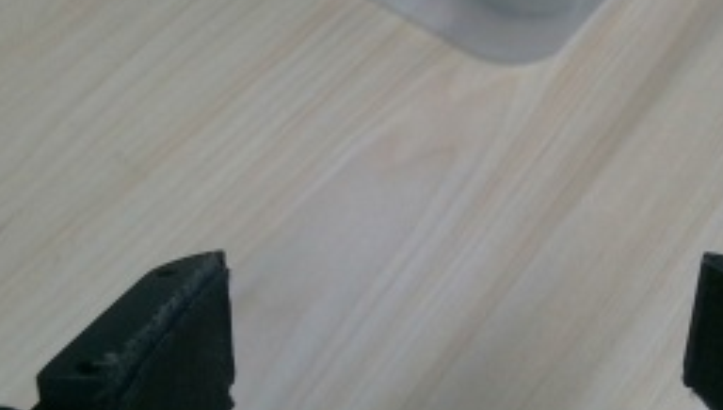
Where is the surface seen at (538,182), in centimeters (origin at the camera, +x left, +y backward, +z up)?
(-6.4, -21.8, 0.8)

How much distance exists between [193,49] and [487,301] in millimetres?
160

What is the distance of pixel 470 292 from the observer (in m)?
0.20

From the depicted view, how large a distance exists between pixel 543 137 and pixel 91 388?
19.5 centimetres

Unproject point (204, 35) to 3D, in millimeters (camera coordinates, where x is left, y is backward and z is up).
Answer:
(65, -268, 70)

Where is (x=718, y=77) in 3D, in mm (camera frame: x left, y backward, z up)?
(-141, -235, 50)

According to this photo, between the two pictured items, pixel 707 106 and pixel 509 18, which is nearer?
pixel 707 106

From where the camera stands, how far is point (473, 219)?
0.700 feet

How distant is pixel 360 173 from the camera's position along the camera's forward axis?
0.744ft

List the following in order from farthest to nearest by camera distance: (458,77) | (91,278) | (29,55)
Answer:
(29,55) > (458,77) > (91,278)

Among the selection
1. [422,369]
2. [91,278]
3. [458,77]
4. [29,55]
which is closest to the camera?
[422,369]

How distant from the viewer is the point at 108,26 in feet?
0.90

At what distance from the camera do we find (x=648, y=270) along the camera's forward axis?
0.20 meters

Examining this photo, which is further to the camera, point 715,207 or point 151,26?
point 151,26

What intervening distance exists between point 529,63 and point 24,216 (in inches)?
7.84

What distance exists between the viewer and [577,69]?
24.2cm

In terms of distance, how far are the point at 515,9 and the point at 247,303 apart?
0.534 feet

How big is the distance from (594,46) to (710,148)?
6.2 cm

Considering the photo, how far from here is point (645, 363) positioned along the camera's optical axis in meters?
0.18

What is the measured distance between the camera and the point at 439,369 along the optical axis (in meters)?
0.19

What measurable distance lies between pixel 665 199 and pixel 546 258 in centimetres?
5.0

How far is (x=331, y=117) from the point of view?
0.24m

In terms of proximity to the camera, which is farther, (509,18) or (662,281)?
(509,18)
